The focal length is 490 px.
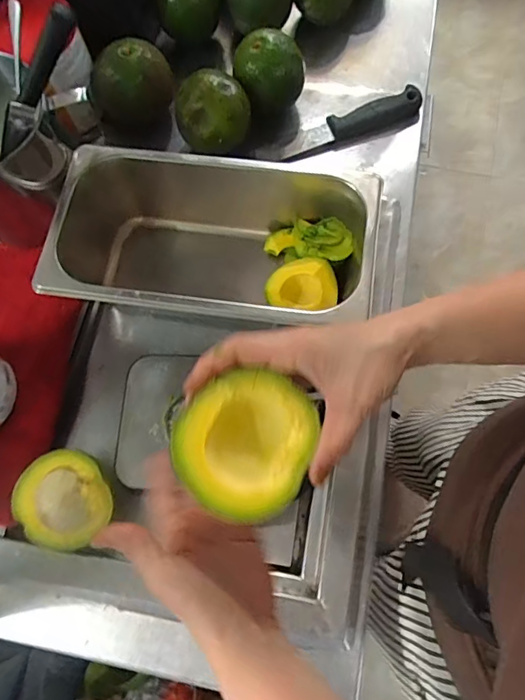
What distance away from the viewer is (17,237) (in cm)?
54.1

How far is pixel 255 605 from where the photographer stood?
0.998 ft

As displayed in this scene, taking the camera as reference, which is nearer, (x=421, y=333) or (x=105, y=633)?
(x=421, y=333)

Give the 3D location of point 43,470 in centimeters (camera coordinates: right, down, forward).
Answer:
(-20.1, 11.1, 44.9)

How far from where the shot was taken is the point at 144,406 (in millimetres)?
494

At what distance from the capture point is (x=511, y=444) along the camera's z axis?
0.35m

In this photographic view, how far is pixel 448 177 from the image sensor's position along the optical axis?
1.51 m

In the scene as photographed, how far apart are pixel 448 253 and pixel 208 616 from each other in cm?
132.0

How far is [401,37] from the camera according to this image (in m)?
0.65

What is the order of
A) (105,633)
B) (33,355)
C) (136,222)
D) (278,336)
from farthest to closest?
(136,222) > (33,355) > (105,633) > (278,336)

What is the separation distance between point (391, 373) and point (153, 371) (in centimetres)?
28.2

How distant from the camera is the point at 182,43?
2.073 ft

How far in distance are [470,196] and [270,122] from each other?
1131mm

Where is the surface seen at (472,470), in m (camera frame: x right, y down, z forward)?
(0.154, 0.088, 0.356)

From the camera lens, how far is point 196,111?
53.1 centimetres

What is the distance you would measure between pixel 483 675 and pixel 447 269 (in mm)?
1197

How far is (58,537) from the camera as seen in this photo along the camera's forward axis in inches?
17.20

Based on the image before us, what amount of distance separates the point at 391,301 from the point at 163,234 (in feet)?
0.93

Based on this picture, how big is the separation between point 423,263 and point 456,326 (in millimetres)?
1128

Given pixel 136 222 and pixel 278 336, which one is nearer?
pixel 278 336

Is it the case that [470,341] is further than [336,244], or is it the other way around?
[336,244]

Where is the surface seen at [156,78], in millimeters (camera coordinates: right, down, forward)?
(-122, -313, 560)

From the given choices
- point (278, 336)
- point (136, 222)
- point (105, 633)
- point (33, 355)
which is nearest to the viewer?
point (278, 336)
